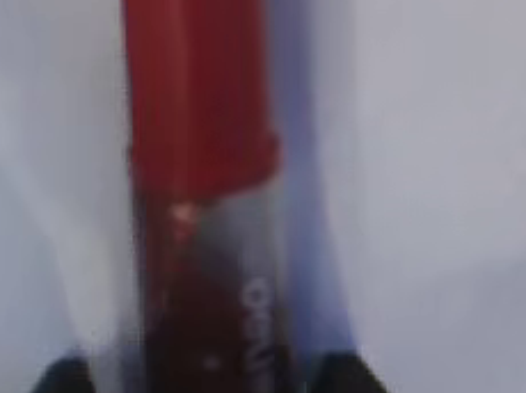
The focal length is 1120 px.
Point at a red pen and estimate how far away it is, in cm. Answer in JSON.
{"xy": [204, 142], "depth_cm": 9.4}
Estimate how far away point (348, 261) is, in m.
0.112
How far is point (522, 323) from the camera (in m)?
0.114
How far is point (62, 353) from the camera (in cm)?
11.7
